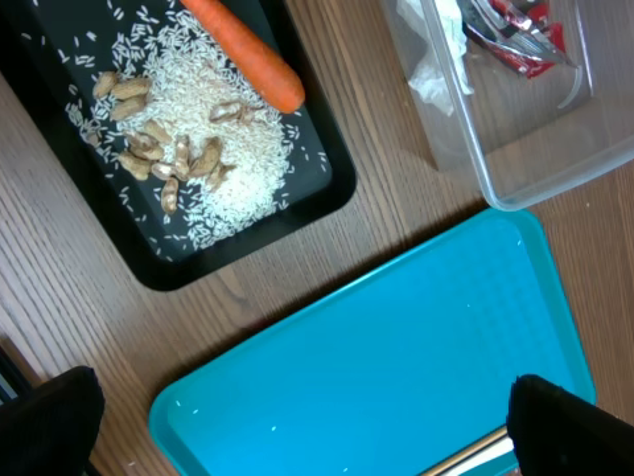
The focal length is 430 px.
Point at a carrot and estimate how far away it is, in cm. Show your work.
Location: (266, 70)
Edges: (233, 60), (259, 38)
Size in the image = sqrt((259 - 233)^2 + (60 - 38)^2) = 34 px
Real size ≈ 2.4 cm
Distance from the camera = focal length * real size / size in the image = 430 * 2.4 / 34 = 30.4 cm
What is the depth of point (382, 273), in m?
0.40
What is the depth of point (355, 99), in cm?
35.1
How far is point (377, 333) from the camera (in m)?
0.41
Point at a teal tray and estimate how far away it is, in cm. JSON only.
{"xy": [362, 390], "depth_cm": 43.2}
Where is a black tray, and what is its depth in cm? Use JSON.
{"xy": [165, 262], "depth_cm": 35.9}
